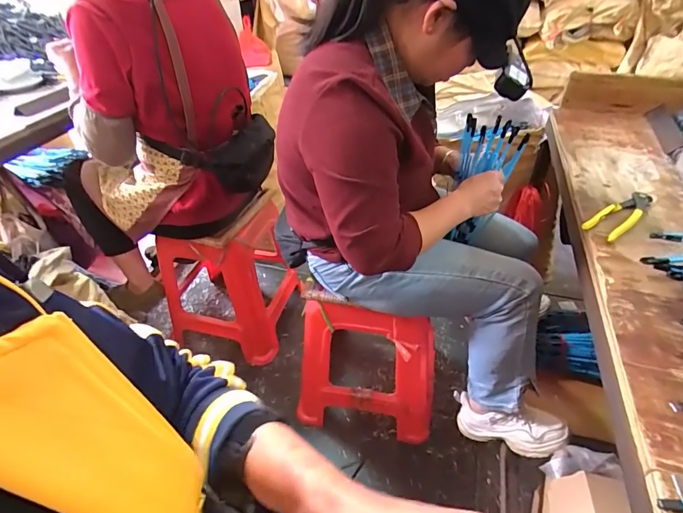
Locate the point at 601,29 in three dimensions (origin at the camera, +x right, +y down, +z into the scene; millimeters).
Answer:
(1386, -1210, 2130)

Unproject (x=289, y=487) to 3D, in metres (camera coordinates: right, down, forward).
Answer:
(-0.034, 0.150, 0.260)

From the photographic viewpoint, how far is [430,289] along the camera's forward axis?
78.1cm

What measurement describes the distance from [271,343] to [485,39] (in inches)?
42.58

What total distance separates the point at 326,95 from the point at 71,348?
0.483 m

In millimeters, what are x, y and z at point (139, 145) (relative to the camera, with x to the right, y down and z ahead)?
(-472, -258, 933)

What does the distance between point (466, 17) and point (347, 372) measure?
1102mm

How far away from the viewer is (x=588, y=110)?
1040 millimetres

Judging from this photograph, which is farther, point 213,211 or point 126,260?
point 126,260

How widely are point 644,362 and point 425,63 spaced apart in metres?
0.503

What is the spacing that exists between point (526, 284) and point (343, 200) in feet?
1.376

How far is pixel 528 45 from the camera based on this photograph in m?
2.274

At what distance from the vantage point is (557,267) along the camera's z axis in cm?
179.4

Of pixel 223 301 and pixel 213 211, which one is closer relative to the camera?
pixel 213 211

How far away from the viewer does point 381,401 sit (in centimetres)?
107.4

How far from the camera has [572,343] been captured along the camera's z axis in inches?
50.37

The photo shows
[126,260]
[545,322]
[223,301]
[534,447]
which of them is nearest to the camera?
[534,447]

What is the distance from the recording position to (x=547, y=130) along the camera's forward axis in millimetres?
1052

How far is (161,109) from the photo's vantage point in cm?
83.4

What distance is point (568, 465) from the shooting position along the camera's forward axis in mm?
861

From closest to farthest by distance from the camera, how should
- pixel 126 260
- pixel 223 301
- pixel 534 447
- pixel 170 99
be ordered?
pixel 170 99 < pixel 534 447 < pixel 126 260 < pixel 223 301

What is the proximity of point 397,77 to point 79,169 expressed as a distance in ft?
3.151

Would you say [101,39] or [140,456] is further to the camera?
[101,39]
